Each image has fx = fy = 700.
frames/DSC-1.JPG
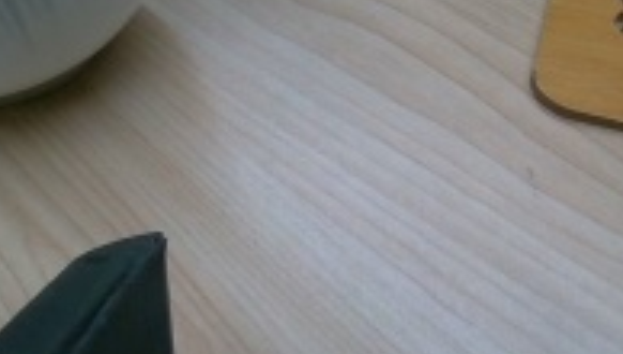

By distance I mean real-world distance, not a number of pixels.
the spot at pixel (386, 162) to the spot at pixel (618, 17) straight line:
9.6 cm
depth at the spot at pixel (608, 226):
17.6 cm
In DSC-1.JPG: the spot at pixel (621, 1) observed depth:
22.6 cm
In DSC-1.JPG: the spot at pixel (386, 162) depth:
19.1 cm
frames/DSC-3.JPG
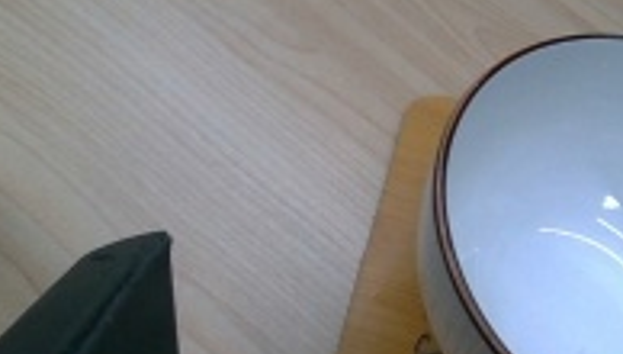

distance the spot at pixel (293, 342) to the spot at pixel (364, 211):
5.0 cm
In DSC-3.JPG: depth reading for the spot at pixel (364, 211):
22.5 cm
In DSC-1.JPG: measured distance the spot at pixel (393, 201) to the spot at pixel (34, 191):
9.5 cm
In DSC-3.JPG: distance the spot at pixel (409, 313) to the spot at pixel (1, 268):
11.7 cm
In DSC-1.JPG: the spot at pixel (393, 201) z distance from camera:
18.3 cm
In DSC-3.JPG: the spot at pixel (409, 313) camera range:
20.4 cm
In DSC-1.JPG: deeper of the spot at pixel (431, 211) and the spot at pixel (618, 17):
the spot at pixel (618, 17)
